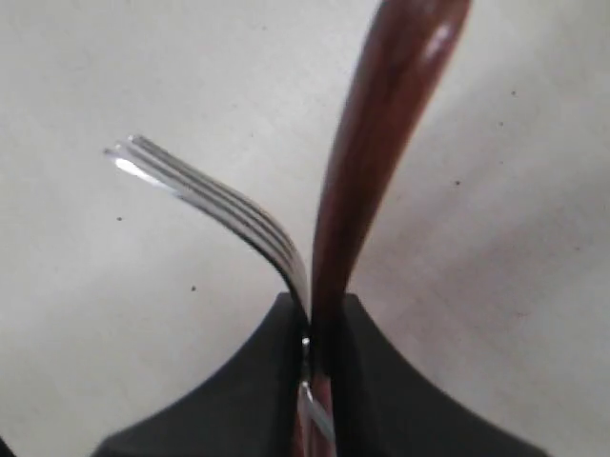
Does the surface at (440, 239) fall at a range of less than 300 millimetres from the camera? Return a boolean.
True
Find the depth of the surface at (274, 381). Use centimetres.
7.5 centimetres.
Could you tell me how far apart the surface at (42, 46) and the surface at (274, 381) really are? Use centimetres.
Looks like 16.0 centimetres.
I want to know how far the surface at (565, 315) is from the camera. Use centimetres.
The surface at (565, 315) sits about 14.4 centimetres away.
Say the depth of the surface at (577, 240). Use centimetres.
About 14.0 centimetres from the camera.
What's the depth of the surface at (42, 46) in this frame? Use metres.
It's 0.174 metres away.
